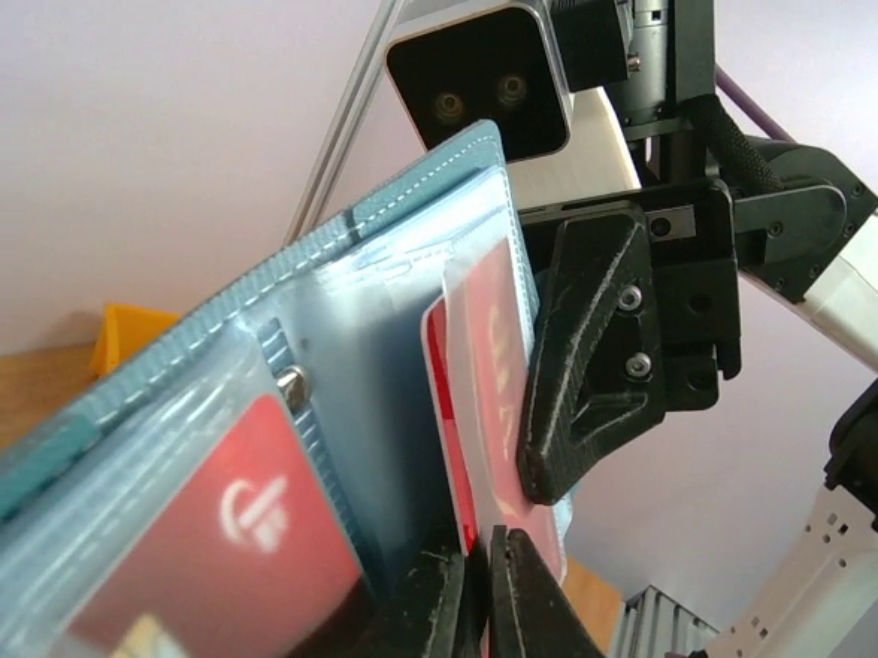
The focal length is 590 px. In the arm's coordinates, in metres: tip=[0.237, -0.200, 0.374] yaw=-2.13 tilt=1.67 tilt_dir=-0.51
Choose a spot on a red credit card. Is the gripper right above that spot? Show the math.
Red credit card: at (214, 605)
Spot straight below the gripper: (477, 560)
Gap right in the picture ≈ -0.033 m
Gap up in the picture ≈ -0.025 m
Picture right, in the arm's axes = (cos(yaw), sin(yaw)) = (cos(-2.13), sin(-2.13)) = (-0.531, -0.848)
Picture up, in the arm's axes = (-sin(yaw), cos(yaw)) = (0.848, -0.531)
Move = gap right * picture right + gap up * picture up = -0.033 * (-0.531, -0.848) + (-0.025) * (0.848, -0.531) = (-0.004, 0.041) m
Target = tip + move = (0.237, -0.200) + (-0.004, 0.041) = (0.233, -0.159) m
Length of the move = sqrt((-0.004)^2 + 0.041^2) = 0.041 m
Lined up (within 0.02 m)? 0.041 >= 0.02, so no
